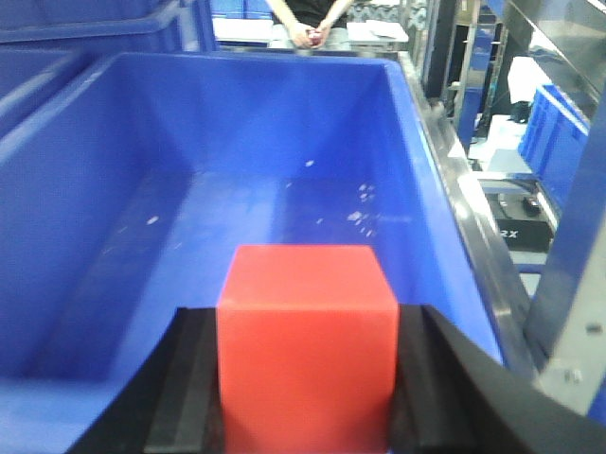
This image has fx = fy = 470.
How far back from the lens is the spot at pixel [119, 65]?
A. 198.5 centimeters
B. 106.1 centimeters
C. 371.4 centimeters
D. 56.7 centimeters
D
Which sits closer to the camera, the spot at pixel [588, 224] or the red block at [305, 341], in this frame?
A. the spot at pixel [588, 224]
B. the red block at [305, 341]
B
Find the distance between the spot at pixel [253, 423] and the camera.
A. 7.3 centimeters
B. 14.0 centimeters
A
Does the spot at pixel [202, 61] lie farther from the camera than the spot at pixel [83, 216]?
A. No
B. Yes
B
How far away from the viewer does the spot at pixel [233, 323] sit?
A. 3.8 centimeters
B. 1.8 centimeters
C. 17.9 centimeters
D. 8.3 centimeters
D
